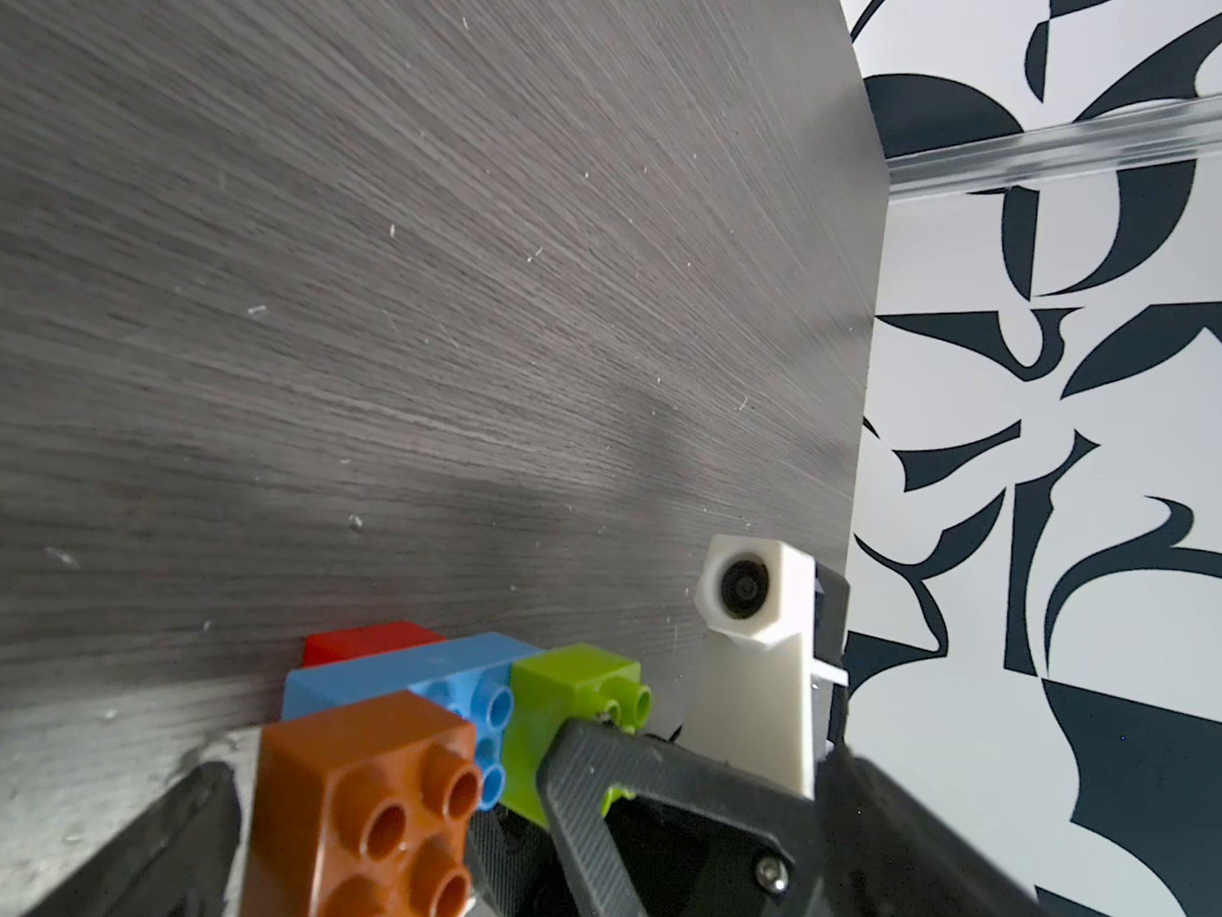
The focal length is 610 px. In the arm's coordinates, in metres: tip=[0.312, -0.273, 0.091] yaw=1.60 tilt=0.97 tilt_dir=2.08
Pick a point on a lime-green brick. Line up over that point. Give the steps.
Lime-green brick: pixel (574, 682)
Spot straight below the gripper: (270, 672)
Gap right in the image: about 0.042 m
Gap up in the image: about -0.002 m
Image right, in the arm's axes = (cos(yaw), sin(yaw)) = (cos(1.60), sin(1.60)) = (-0.029, 1.000)
Image up, in the arm's axes = (-sin(yaw), cos(yaw)) = (-1.000, -0.029)
Move = gap right * image right + gap up * image up = 0.042 * (-0.029, 1.000) + (-0.002) * (-1.000, -0.029) = (0.001, 0.042) m
New position = tip + move = (0.312, -0.273) + (0.001, 0.042) = (0.313, -0.231) m
Distance to move = sqrt(0.001^2 + 0.042^2) = 0.042 m
Lined up before the move (within 0.02 m)? 0.042 >= 0.02, so no
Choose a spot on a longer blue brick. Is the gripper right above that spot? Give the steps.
Longer blue brick: pixel (459, 670)
Spot straight below the gripper: (270, 672)
Gap right in the image: about 0.023 m
Gap up in the image: about 0.002 m
Image right, in the arm's axes = (cos(yaw), sin(yaw)) = (cos(1.60), sin(1.60)) = (-0.029, 1.000)
Image up, in the arm's axes = (-sin(yaw), cos(yaw)) = (-1.000, -0.029)
Move = gap right * image right + gap up * image up = 0.023 * (-0.029, 1.000) + 0.002 * (-1.000, -0.029) = (-0.003, 0.023) m
New position = tip + move = (0.312, -0.273) + (-0.003, 0.023) = (0.309, -0.250) m
Distance to move = sqrt((-0.003)^2 + 0.023^2) = 0.023 m
Lined up (within 0.02 m)? 0.023 >= 0.02, so no
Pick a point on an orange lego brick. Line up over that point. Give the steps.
Orange lego brick: pixel (368, 777)
Spot straight below the gripper: (270, 672)
Gap right in the image: about -0.019 m (measured in the arm's xy plane; from this camera angle, the point appears right of the landing spot)
Gap up in the image: about 0.007 m (measured in the arm's xy plane; from this camera angle, the point appears below the landing spot)
Image right, in the arm's axes = (cos(yaw), sin(yaw)) = (cos(1.60), sin(1.60)) = (-0.029, 1.000)
Image up, in the arm's axes = (-sin(yaw), cos(yaw)) = (-1.000, -0.029)
Move = gap right * image right + gap up * image up = -0.019 * (-0.029, 1.000) + 0.007 * (-1.000, -0.029) = (-0.006, -0.019) m
New position = tip + move = (0.312, -0.273) + (-0.006, -0.019) = (0.306, -0.292) m
Distance to move = sqrt((-0.006)^2 + (-0.019)^2) = 0.01992 m
Lined up before the move (within 0.02 m)? 0.01992 < 0.02, so yes
